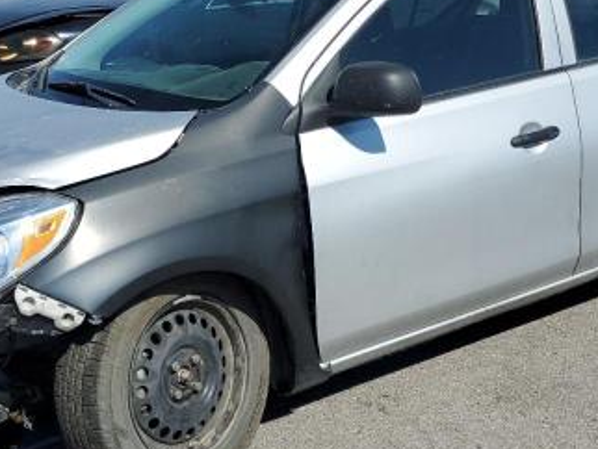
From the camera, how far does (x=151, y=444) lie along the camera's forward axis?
3.10 metres

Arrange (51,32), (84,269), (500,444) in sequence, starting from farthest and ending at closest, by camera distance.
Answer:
(51,32) > (500,444) > (84,269)

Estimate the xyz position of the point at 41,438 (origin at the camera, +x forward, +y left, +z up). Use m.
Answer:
(3.64, 0.88, -0.73)

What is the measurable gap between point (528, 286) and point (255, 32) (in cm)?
139

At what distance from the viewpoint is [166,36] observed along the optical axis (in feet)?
13.1

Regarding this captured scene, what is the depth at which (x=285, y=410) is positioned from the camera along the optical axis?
382 centimetres

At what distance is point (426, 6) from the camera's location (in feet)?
12.1

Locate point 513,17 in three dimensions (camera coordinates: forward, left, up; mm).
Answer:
(3903, -800, 772)

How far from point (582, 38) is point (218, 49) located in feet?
4.71

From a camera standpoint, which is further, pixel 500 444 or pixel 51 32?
pixel 51 32

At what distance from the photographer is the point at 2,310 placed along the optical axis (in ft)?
9.03

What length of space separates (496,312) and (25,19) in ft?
15.7

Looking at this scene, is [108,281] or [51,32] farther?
[51,32]

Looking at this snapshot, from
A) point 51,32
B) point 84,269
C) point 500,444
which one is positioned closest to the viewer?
point 84,269

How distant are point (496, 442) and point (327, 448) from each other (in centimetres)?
58

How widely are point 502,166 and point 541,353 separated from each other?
103 centimetres

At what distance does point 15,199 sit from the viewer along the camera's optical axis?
113 inches

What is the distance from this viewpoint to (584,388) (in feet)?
13.2

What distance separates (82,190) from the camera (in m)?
2.91

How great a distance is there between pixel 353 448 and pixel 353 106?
1160 millimetres

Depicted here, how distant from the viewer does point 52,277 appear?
2.77 m

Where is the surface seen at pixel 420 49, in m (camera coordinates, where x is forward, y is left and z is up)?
(3.63, -0.42, 0.61)

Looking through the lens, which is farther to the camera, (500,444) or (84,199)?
(500,444)
